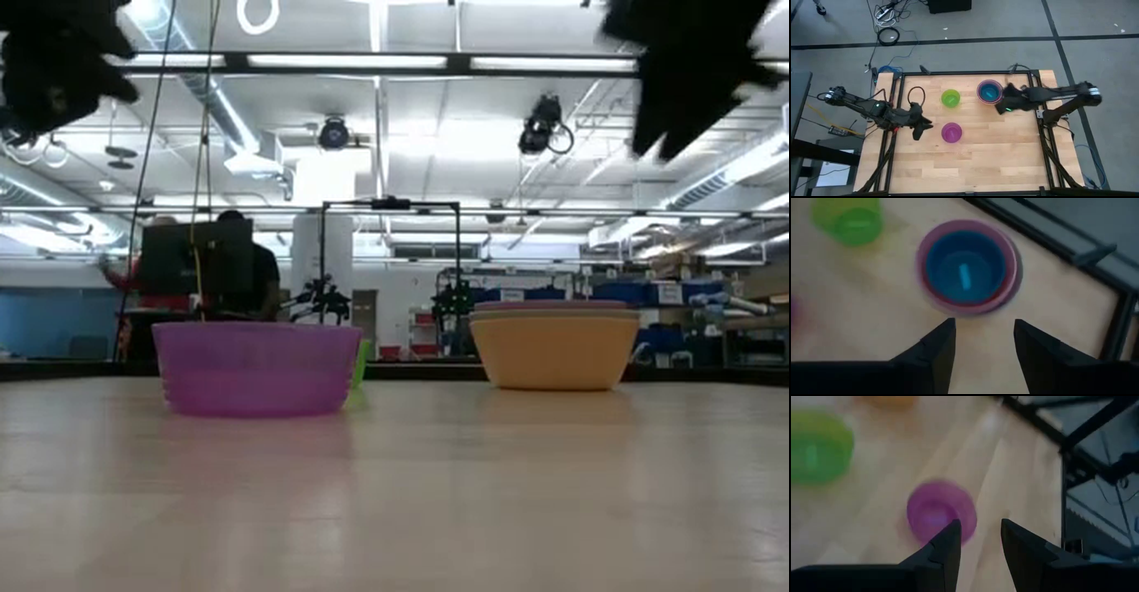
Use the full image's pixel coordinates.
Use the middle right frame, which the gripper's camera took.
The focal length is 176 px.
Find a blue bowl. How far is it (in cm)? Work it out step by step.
Position in the image: (966, 266)
Opposite edges: (926, 266), (1004, 268)
Span in the image = √((1004 - 926)² + (268 - 266)²) = 78 px
True span ≈ 12.4 cm
Depth = focal length · true span / span in the image = 176 · 12.4 / 78 = 28.0 cm
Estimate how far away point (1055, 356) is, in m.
0.060
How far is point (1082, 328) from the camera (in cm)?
34.2
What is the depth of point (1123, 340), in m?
0.331
